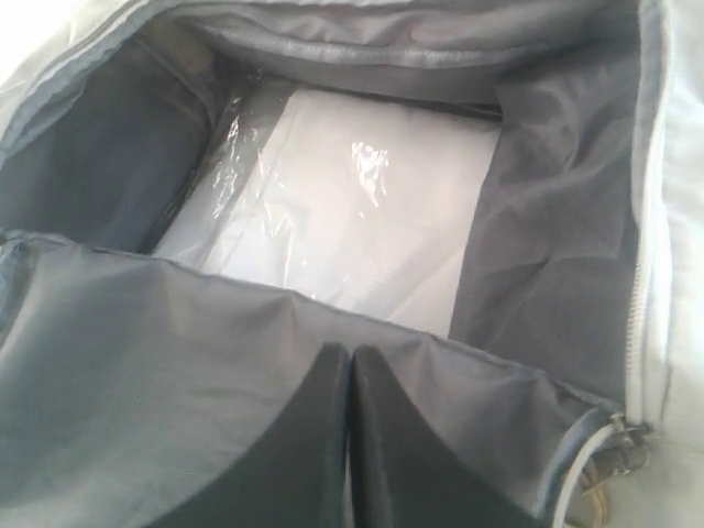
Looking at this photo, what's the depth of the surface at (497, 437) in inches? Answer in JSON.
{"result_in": 7.4}
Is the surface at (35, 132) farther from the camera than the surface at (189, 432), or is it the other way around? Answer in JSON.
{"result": "surface at (35, 132)"}
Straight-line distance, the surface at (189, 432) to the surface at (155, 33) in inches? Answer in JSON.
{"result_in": 11.0}
